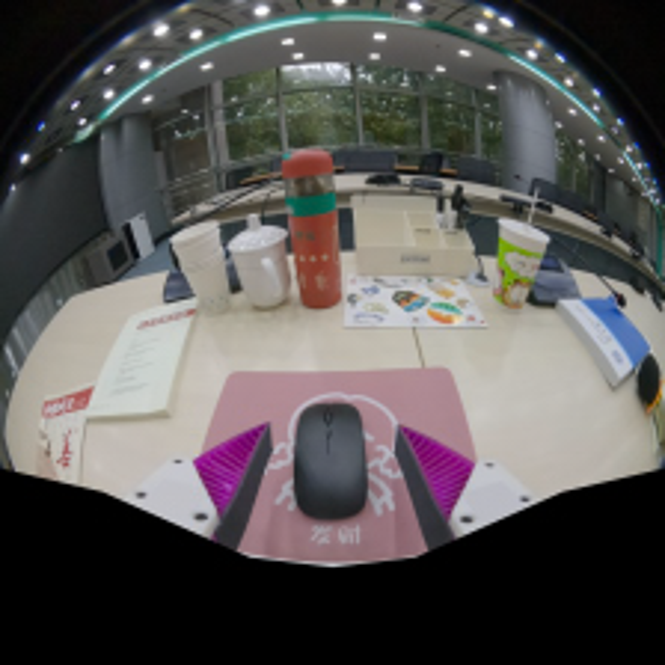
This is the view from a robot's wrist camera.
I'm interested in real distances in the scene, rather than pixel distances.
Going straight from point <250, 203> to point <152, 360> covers 134.3 centimeters.
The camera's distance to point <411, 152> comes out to 398.8 centimeters.
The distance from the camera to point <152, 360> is 30.7 centimeters.
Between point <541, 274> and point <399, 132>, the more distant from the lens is point <399, 132>.
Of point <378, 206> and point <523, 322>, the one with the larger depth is point <378, 206>.
